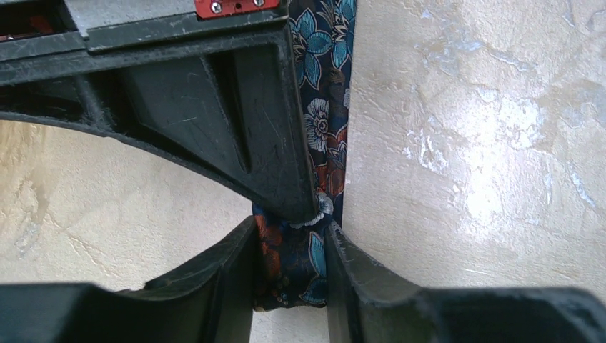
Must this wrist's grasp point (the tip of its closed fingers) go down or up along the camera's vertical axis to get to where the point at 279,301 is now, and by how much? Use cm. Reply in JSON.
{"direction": "down", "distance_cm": 3.3}

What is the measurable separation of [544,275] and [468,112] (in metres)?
0.081

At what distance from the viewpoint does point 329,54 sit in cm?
15.4

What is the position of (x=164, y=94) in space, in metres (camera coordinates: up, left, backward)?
(0.025, 0.045, -0.097)

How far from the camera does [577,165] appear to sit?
0.137m

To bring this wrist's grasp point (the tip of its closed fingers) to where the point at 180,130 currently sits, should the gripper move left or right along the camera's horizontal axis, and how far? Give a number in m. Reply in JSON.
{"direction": "left", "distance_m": 0.036}

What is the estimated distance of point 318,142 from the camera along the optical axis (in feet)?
0.494

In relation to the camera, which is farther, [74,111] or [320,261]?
[320,261]

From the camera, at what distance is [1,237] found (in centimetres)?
19.3

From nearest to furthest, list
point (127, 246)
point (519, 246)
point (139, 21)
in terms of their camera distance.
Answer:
point (139, 21) < point (519, 246) < point (127, 246)

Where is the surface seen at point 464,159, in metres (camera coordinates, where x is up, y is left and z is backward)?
(0.006, -0.075, -0.147)

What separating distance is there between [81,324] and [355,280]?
56mm

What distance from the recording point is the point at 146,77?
94mm

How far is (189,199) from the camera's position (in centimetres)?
17.1

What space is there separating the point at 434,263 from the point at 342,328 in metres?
0.084

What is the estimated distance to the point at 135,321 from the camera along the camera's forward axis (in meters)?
0.046

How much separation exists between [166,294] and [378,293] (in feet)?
0.142

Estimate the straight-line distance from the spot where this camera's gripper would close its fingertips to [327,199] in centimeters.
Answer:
2.1

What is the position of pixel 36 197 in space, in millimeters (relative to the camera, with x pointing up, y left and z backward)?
(-16, 170, -191)

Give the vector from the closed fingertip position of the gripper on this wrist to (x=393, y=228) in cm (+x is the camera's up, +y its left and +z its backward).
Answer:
(-0.3, -4.9, -0.1)

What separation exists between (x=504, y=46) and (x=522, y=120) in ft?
0.122

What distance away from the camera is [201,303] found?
0.066 metres

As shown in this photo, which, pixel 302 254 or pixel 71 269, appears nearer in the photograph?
pixel 302 254

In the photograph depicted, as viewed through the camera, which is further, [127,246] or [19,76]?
[127,246]

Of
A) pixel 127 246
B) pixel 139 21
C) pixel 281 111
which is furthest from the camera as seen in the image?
pixel 127 246

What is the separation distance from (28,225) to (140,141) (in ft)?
0.502

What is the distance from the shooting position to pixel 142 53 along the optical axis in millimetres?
79
